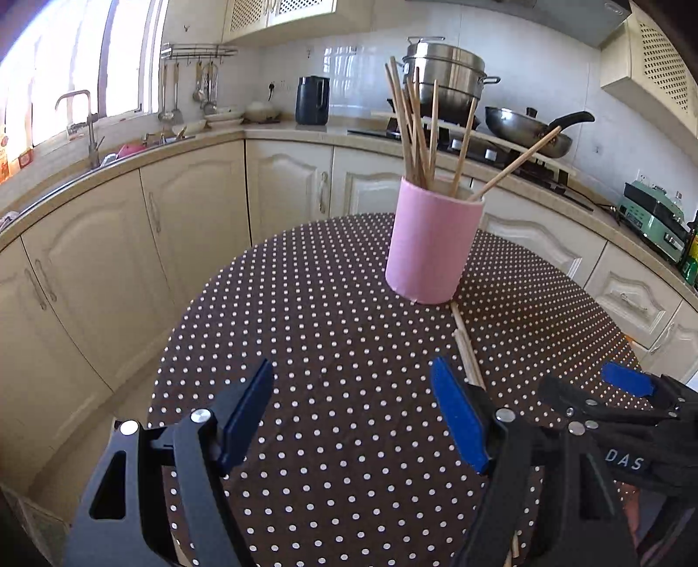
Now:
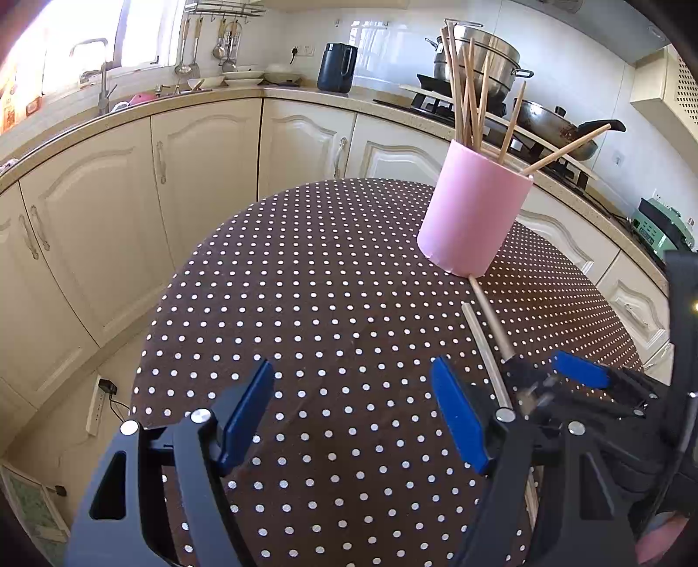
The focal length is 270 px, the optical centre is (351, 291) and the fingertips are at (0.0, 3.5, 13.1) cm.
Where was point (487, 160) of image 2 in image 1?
[433, 195]
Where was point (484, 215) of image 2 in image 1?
[438, 247]
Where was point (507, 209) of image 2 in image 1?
[461, 237]
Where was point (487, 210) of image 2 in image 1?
[440, 242]
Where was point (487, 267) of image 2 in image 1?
[454, 292]
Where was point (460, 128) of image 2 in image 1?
[410, 167]
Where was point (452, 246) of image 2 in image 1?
[413, 278]
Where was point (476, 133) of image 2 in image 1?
[427, 167]
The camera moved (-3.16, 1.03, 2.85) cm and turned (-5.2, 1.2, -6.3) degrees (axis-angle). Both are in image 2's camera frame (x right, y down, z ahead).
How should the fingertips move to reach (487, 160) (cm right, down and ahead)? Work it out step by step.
Same point in image 1: (433, 195)
Lens distortion: too large to triangulate
Estimated depth ≈ 16.5 cm
Right of the camera ≈ 10.2 cm
Down from the camera ≈ -9.8 cm
From the fingertips = (right, down, depth) − fingertips = (10.2, -9.8, 16.5) − (0.0, 3.5, 13.1) = (10.2, -13.3, 3.4) cm
Between the fingers? no
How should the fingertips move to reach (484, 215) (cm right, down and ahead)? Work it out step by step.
Same point in image 1: (438, 247)
Lens distortion: too large to triangulate
Estimated depth ≈ 19.1 cm
Right of the camera ≈ 10.7 cm
Down from the camera ≈ -6.1 cm
From the fingertips = (right, down, depth) − fingertips = (10.7, -6.1, 19.1) − (0.0, 3.5, 13.1) = (10.7, -9.6, 6.0) cm
Between the fingers? no
